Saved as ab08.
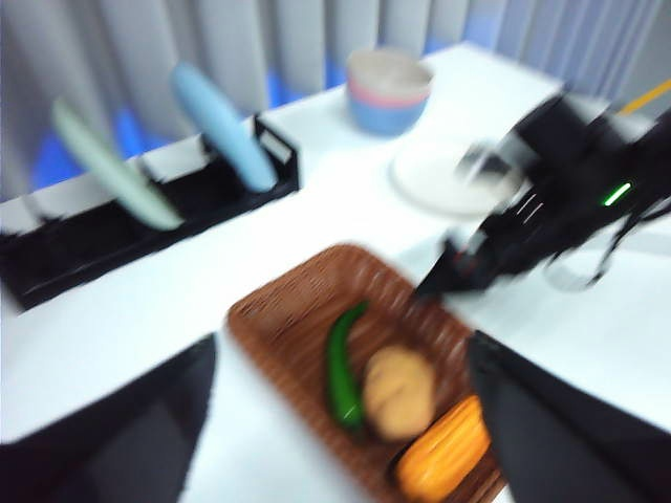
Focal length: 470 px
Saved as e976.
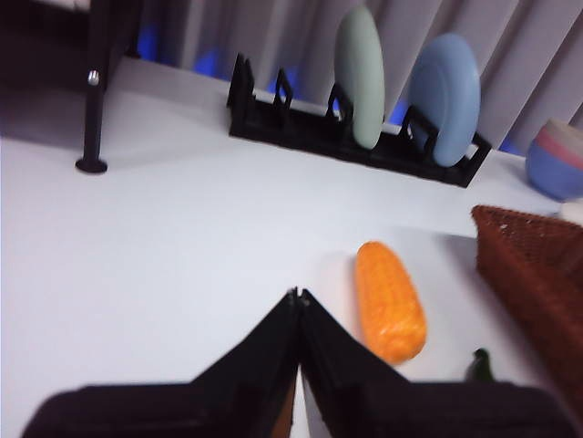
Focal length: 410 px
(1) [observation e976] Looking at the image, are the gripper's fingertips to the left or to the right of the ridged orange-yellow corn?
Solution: left
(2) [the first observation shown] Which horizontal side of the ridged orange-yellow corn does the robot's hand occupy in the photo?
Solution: left
